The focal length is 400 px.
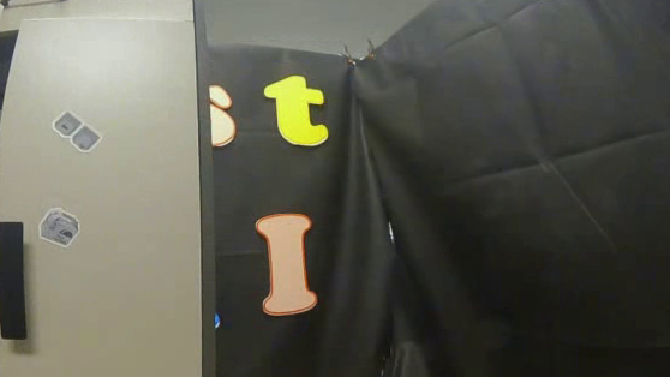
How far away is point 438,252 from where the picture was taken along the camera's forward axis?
3.228ft

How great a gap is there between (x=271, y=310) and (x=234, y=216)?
331 millimetres

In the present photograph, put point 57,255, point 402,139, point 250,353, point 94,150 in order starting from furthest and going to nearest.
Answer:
point 402,139
point 250,353
point 94,150
point 57,255

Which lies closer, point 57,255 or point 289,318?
point 57,255

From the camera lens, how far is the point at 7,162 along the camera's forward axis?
10.67 inches

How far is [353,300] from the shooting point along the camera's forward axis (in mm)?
1137

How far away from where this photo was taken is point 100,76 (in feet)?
1.211

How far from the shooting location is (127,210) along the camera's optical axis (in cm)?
36.0

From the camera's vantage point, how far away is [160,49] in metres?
0.442

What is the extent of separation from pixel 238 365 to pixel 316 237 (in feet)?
1.628

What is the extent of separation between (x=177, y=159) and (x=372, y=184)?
35.81 inches

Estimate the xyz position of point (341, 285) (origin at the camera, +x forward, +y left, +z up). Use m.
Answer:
(1.157, -0.031, -0.330)

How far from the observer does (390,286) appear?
115.8 centimetres

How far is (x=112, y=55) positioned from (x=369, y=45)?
1.265 meters

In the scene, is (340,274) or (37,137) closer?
(37,137)

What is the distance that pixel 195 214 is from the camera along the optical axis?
41.7 cm

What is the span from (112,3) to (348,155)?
959mm

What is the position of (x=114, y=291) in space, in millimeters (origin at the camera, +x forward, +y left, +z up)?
(329, 220, -119)

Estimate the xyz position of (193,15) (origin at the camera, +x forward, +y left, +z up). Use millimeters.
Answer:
(526, 192, 320)

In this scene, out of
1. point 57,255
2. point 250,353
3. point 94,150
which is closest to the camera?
point 57,255

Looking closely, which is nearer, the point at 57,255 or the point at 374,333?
the point at 57,255

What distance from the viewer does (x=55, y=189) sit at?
305 mm

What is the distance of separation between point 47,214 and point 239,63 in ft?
3.703
